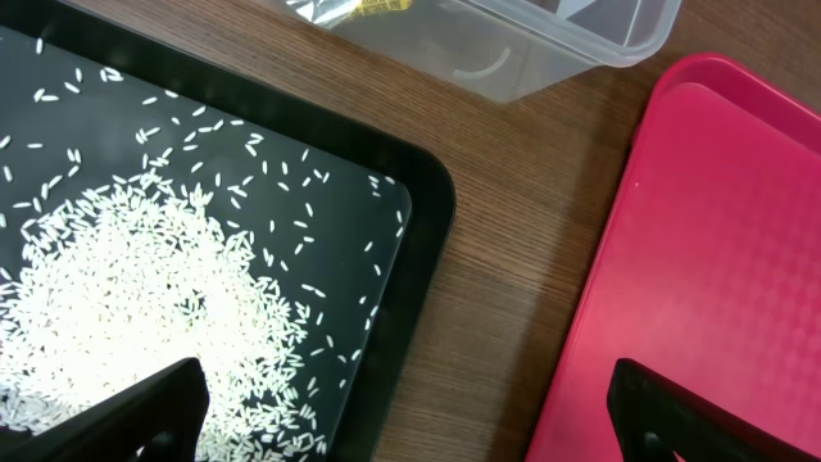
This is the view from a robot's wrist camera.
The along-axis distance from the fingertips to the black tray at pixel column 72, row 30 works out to 4.7 inches.
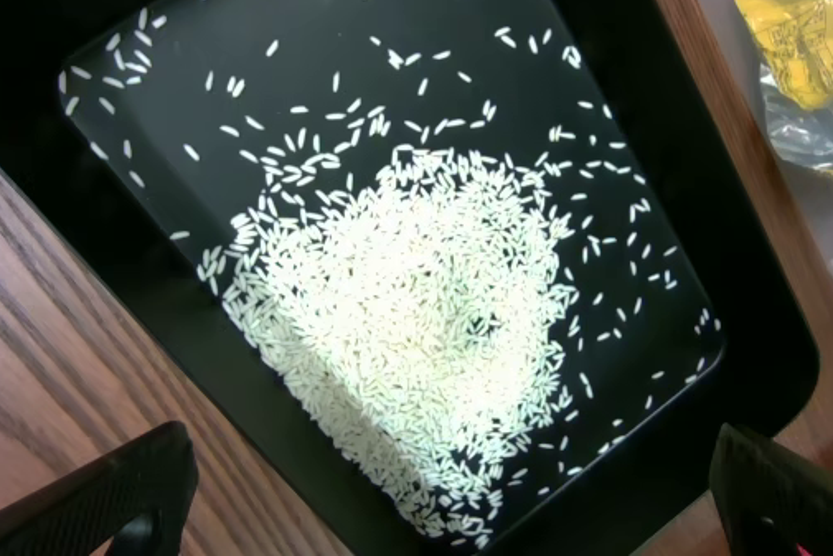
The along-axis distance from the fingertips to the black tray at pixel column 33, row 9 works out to 3.5 inches.
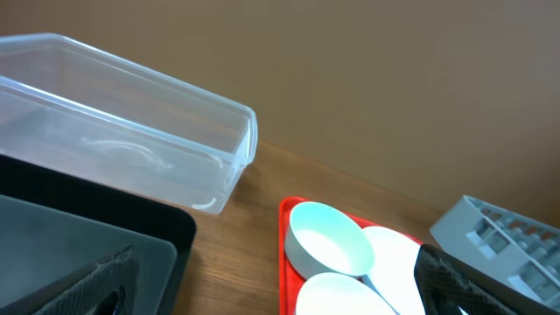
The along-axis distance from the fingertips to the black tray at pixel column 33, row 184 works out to 6.2 inches.
